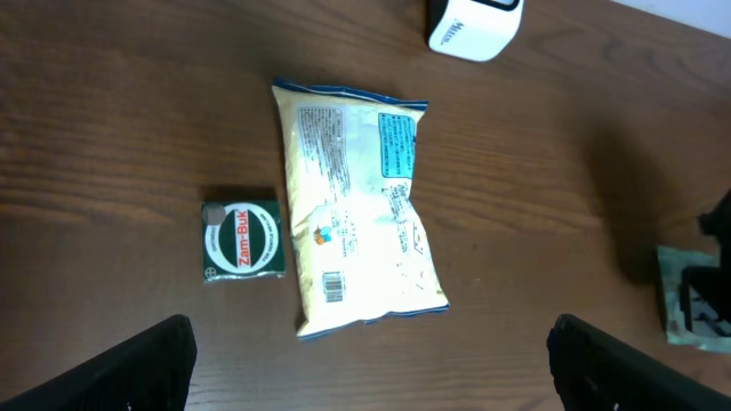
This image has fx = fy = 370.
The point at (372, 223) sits 306mm from the camera.
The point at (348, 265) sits 306mm from the camera.
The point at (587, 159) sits 477mm from the camera.
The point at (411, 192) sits 381mm from the camera.
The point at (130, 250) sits 287mm from the camera.
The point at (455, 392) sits 361mm from the camera.
